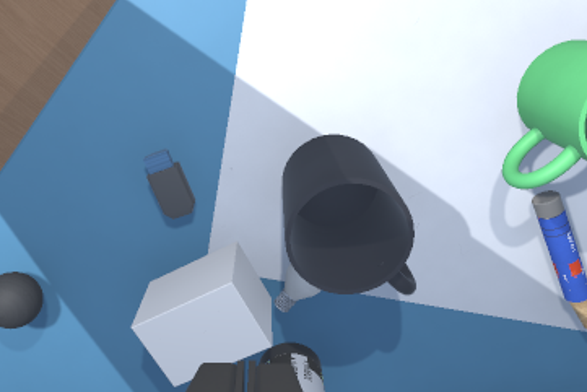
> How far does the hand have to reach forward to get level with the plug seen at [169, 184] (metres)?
0.259 metres.
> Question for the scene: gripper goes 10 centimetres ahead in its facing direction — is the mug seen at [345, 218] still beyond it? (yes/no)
Yes.
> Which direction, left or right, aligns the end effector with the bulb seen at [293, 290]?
Right.
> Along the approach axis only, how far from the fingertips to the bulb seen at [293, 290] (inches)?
9.8 inches.
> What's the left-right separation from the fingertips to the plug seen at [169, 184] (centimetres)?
Left 6.6 centimetres.
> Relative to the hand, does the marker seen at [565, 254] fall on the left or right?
Right.
